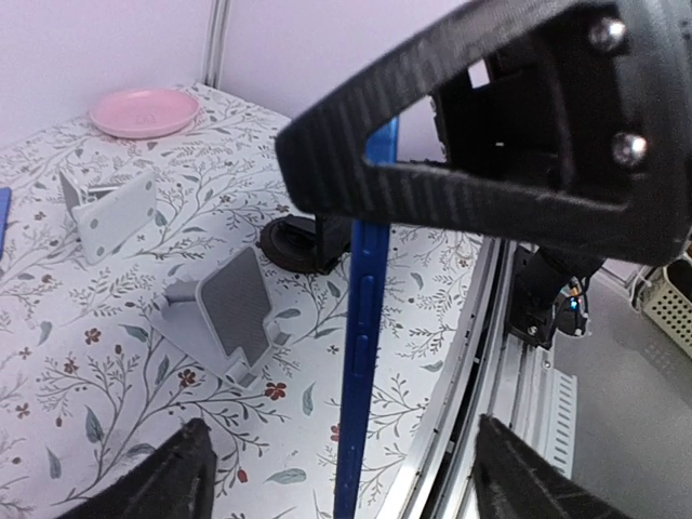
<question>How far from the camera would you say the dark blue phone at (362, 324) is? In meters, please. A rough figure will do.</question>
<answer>0.08</answer>
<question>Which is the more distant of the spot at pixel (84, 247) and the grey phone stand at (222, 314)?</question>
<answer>spot at pixel (84, 247)</answer>
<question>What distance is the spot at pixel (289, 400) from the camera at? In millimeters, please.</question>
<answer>282</answer>
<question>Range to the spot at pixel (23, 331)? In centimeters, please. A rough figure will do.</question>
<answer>24</answer>
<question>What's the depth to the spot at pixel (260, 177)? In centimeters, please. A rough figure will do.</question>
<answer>51</answer>
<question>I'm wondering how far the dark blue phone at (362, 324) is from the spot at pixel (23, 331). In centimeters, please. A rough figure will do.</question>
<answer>34</answer>
